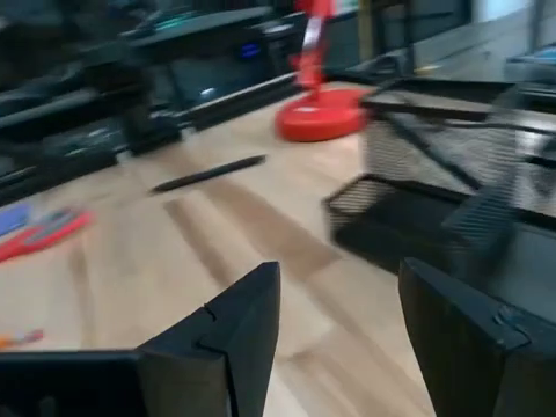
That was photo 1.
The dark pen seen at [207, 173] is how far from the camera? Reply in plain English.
The dark pen seen at [207, 173] sits 475 millimeters from the camera.
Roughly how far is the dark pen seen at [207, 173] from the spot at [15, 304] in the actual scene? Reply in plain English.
The estimated distance from the spot at [15, 304] to the dark pen seen at [207, 173] is 231 millimeters.
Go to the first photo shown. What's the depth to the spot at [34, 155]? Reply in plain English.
Relative to the camera, the spot at [34, 155] sits at a depth of 563 millimeters.
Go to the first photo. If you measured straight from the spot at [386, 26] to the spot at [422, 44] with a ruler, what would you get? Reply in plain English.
The vector from the spot at [386, 26] to the spot at [422, 44] has a length of 606 millimeters.
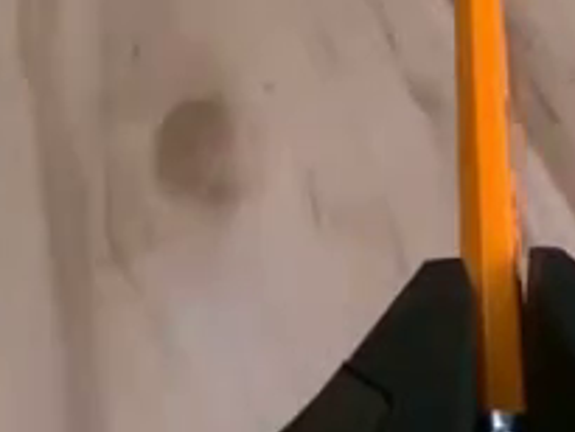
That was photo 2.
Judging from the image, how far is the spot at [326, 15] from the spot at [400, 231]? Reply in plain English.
Taking depth into account, the spot at [326, 15] and the spot at [400, 231] are 67 millimeters apart.
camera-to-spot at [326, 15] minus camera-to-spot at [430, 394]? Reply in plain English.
Seen from the camera, the spot at [326, 15] lies further off than the spot at [430, 394] by about 140 millimeters.
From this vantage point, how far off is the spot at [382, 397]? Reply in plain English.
From the viewpoint of this photo, the spot at [382, 397] is 71 millimeters away.
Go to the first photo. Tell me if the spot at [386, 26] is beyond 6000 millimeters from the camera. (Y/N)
N
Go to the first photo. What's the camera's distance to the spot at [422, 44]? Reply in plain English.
The depth at the spot at [422, 44] is 4048 millimeters.
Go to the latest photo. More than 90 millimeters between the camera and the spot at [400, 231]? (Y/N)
Y
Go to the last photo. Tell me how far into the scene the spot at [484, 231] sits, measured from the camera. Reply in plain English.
The depth of the spot at [484, 231] is 102 millimeters.
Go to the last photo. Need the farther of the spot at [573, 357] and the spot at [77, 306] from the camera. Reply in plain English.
Between the spot at [77, 306] and the spot at [573, 357], the one that lies farther from the camera is the spot at [77, 306].
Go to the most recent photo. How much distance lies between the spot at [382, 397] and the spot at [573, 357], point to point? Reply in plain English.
The real-world distance between the spot at [382, 397] and the spot at [573, 357] is approximately 17 millimeters.
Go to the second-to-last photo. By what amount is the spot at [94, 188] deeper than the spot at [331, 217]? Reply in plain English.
From the camera, the spot at [94, 188] is more distant than the spot at [331, 217] by 250 millimeters.
